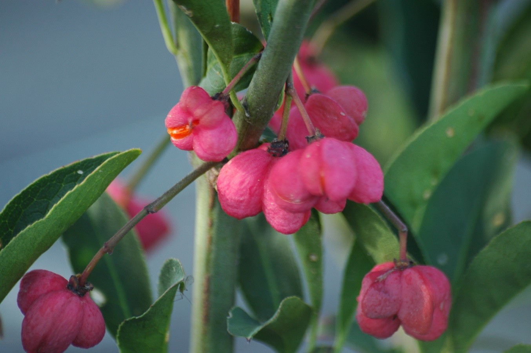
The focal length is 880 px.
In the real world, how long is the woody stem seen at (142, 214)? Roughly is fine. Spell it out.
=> One inch.
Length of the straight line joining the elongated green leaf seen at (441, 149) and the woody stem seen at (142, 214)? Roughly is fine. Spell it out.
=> Two inches.
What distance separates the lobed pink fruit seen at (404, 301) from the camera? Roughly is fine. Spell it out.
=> Five inches.
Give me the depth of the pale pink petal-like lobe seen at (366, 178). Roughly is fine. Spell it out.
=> Five inches.
